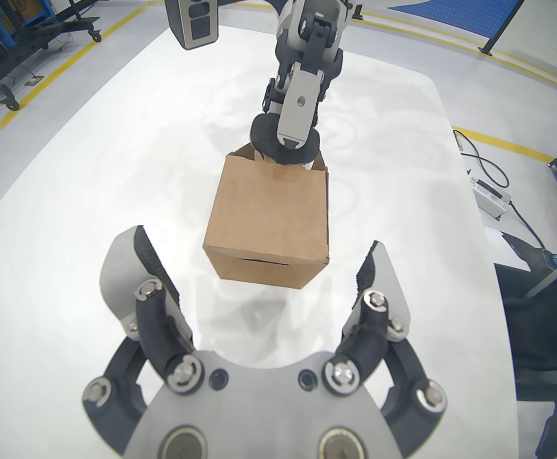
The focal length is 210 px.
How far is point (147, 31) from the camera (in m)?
1.718
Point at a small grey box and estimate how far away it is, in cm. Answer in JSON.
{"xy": [489, 196], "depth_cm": 99.0}
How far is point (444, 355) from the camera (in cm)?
18.4
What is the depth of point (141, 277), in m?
0.077
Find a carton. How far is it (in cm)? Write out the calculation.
Location: (270, 226)
Opposite edges: (212, 209), (328, 222)
Size in the image = √((328 − 212)² + (222 − 209)²) = 117 px
Actual size ≈ 7.9 cm
Depth = focal length × actual size / size in the image = 210 × 7.9 / 117 = 14.2 cm
